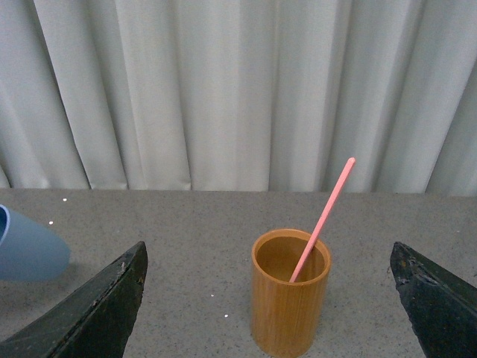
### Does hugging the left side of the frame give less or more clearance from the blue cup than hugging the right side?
less

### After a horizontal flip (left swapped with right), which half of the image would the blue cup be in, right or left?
right

